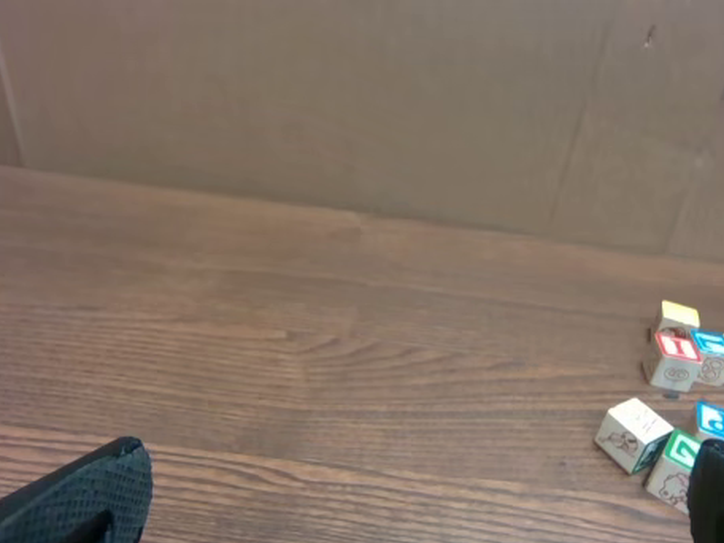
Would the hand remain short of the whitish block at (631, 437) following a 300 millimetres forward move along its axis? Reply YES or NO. NO
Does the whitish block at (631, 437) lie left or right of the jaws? Pretty sure it's right.
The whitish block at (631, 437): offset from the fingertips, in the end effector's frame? Go 133 millimetres to the right, 147 millimetres down and 169 millimetres forward.
